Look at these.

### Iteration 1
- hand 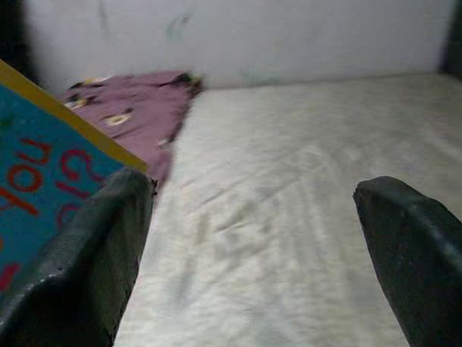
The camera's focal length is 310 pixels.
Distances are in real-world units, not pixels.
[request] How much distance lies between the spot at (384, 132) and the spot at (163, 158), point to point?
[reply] Somewhere around 66.6 centimeters.
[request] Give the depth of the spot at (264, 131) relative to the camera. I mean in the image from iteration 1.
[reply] That's 101.6 centimeters.

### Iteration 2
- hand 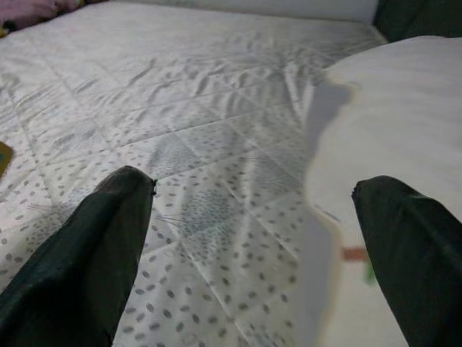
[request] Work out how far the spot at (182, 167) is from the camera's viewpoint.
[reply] The camera is 43.9 centimeters from the spot at (182, 167).
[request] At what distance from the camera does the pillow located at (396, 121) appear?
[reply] The camera is 27.3 centimeters from the pillow located at (396, 121).
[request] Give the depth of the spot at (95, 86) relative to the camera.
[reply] About 63.3 centimeters.
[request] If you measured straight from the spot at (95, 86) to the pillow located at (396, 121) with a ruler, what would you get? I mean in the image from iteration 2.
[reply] roughly 57.1 centimeters
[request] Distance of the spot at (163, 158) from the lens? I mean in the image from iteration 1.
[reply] Its depth is about 89.0 centimeters.
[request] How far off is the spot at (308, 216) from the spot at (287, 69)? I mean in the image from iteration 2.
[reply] Roughly 58.0 centimeters in a straight line.
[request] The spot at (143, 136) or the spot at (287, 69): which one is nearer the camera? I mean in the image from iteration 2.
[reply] Looks like the spot at (143, 136).
